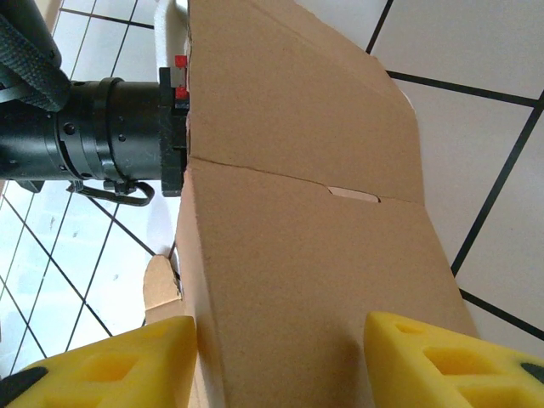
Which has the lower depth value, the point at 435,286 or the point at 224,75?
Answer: The point at 224,75 is closer to the camera.
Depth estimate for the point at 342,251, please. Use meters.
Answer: 0.114 m, roughly.
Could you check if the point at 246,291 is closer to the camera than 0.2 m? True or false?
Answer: True.
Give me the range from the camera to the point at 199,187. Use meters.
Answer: That's 0.085 m.
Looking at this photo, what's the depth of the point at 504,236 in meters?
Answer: It's roughly 0.164 m from the lens.
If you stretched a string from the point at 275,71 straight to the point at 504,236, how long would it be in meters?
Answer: About 0.137 m, straight-line.
